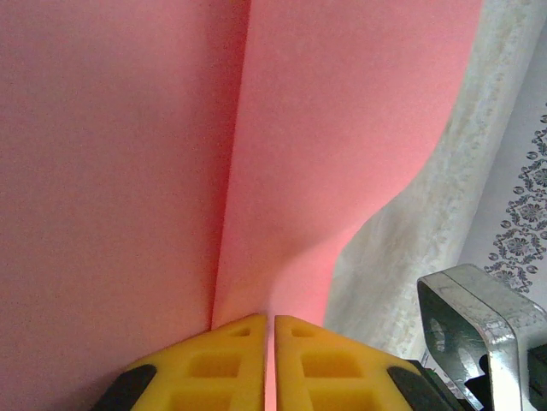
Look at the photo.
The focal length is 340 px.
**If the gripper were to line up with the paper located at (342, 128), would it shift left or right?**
Pretty sure it's right.

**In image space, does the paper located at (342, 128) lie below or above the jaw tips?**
The paper located at (342, 128) appears above the jaw tips in the picture.

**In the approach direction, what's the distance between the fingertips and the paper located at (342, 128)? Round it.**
Close to 0.03 metres.

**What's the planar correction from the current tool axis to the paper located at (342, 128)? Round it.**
It's 0.02 metres right and 0.05 metres up.

